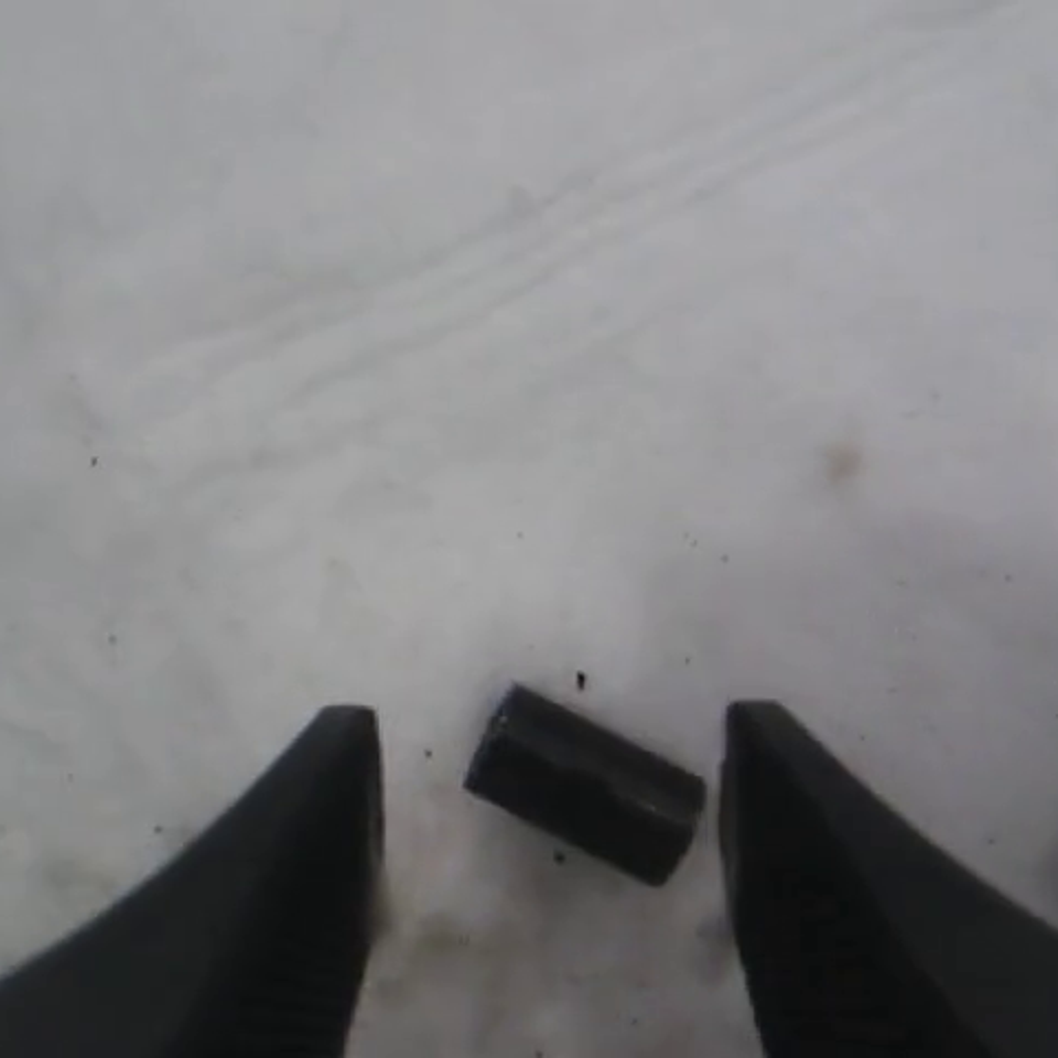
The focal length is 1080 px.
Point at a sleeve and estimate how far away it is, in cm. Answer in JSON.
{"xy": [585, 785], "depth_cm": 16.5}
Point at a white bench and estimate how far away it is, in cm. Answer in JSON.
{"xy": [508, 263], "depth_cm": 17.6}
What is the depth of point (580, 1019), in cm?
17.8
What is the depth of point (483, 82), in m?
0.18
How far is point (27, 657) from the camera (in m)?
0.18
